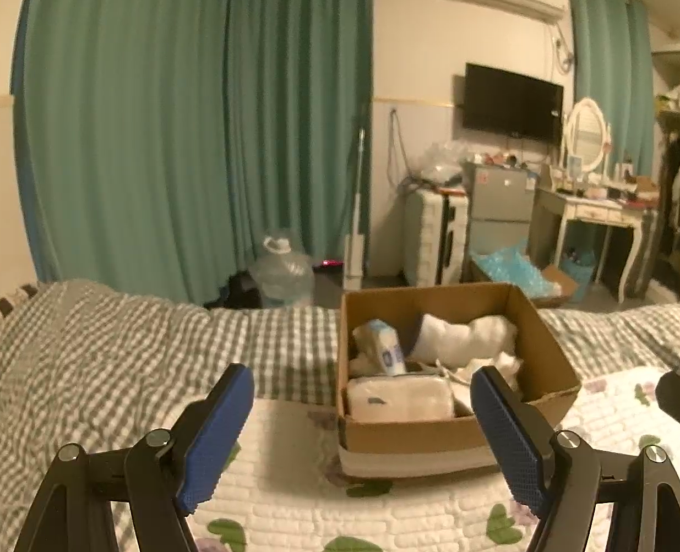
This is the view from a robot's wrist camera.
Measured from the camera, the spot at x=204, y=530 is 9.0 in away.
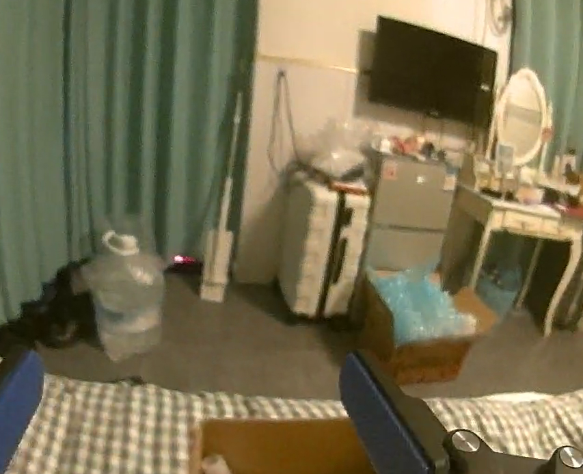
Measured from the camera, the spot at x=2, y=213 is 49.7 in away.
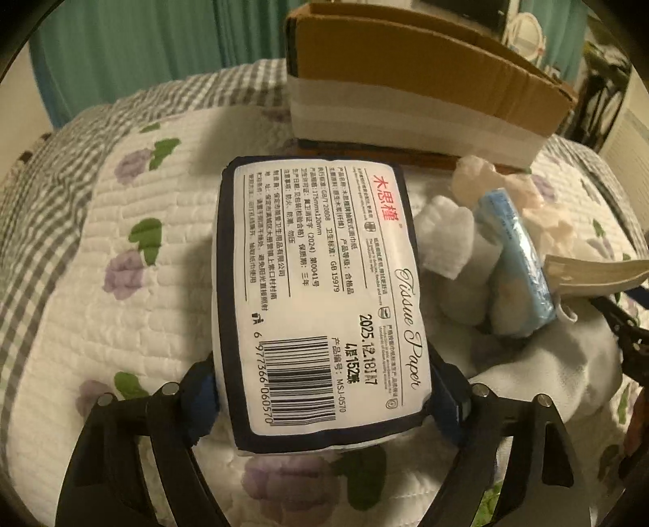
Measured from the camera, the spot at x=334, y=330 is 3.0 in away.
